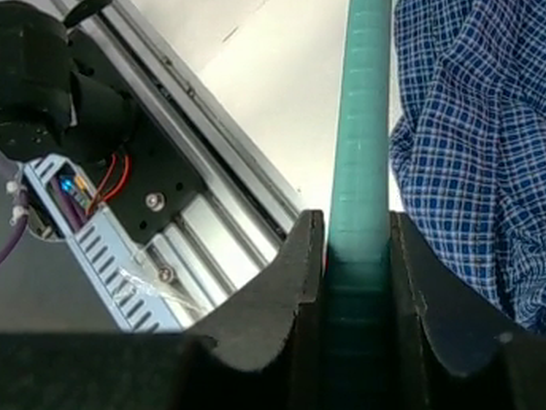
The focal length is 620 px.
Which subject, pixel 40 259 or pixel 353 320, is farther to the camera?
pixel 40 259

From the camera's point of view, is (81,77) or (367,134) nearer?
(367,134)

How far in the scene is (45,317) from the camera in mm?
525

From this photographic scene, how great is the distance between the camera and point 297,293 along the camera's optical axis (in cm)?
9.5

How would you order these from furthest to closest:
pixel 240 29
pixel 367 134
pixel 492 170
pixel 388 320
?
1. pixel 240 29
2. pixel 492 170
3. pixel 367 134
4. pixel 388 320

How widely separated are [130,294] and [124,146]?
0.112m

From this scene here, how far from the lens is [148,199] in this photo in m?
0.484

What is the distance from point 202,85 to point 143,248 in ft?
0.434

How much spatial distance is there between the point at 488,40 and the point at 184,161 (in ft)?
0.854

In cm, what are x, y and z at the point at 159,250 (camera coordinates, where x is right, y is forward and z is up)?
(-8.3, 48.5, -3.3)

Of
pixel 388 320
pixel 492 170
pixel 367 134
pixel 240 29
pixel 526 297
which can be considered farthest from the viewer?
pixel 240 29

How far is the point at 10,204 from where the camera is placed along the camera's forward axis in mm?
562

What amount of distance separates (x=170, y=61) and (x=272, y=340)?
462mm

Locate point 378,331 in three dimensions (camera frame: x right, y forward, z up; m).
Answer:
(0.019, 0.112, -0.023)

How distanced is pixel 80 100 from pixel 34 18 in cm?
6.6

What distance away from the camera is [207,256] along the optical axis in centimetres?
46.8

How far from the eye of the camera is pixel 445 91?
0.277 m

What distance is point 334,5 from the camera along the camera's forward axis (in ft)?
1.484

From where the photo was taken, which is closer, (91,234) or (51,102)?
(51,102)

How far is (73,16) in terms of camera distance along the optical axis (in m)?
0.535

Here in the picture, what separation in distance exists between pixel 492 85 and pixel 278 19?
0.743 ft

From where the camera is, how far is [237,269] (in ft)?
1.491

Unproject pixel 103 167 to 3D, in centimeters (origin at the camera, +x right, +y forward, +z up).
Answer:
(-13.0, 50.6, 3.0)
